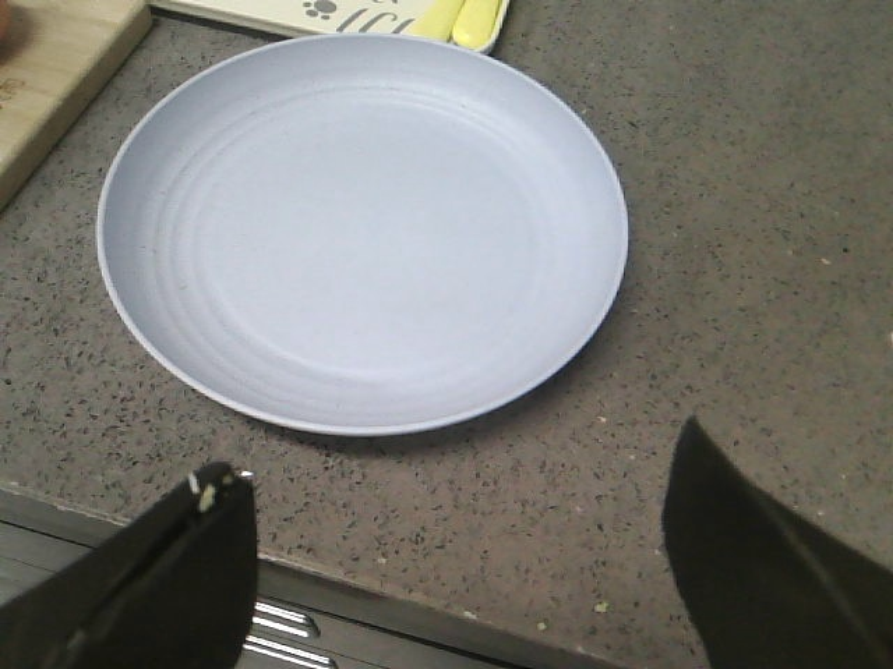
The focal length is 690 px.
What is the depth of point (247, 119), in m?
0.348
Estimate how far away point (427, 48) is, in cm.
35.8
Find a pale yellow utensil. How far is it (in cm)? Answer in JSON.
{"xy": [436, 24], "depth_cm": 41.0}
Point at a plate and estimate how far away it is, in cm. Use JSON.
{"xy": [360, 233], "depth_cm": 32.5}
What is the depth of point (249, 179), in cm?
33.6
